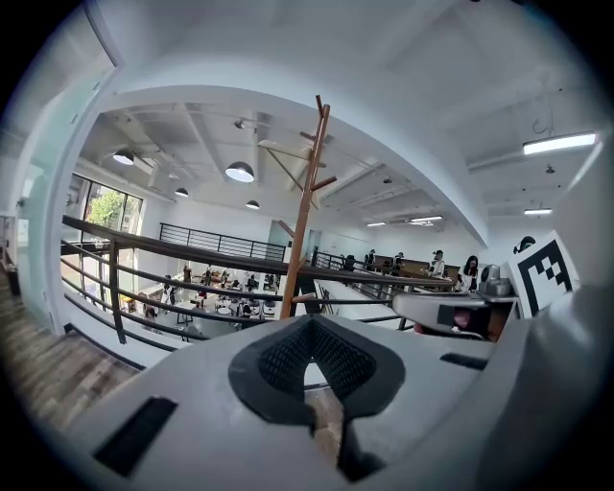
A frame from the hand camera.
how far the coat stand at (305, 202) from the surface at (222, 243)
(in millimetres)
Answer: Approx. 6001 mm.
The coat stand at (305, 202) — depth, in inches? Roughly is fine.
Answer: Approx. 19 in.
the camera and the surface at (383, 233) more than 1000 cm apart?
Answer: No.
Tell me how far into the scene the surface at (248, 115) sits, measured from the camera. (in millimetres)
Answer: Approx. 2002 mm.
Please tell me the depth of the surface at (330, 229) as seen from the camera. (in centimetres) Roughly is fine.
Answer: Approx. 630 cm.
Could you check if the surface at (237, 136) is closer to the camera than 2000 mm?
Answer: No.
